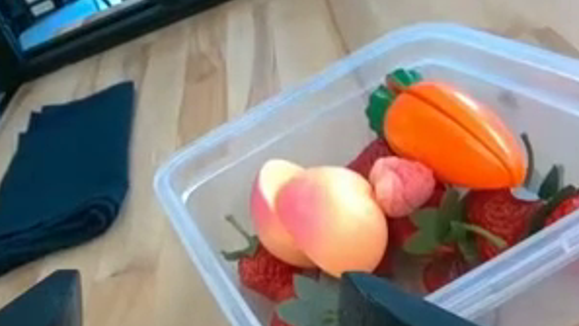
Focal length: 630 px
Q: I need to know which is nearer the camera, the round pink-yellow peach near <328, 215> or the point at <203, 192>.
A: The round pink-yellow peach near <328, 215>
Q: I need to know which is nearer the camera, the smooth orange carrot near <453, 133> or the point at <316, 133>.
A: The smooth orange carrot near <453, 133>
Q: I need to know which is nearer the camera, the point at <463, 114> or the point at <69, 141>.
A: The point at <463, 114>
Q: I need to know which is nearer the camera, the point at <84, 207> or the point at <406, 157>.
A: The point at <406, 157>
Q: If I'm looking through this camera, how far away is the point at <320, 26>? Round it.
A: 23in
Q: What's the spatial distance between the round pink-yellow peach near <328, 215> and the smooth orange carrot near <453, 133>? Round it.
A: 2in
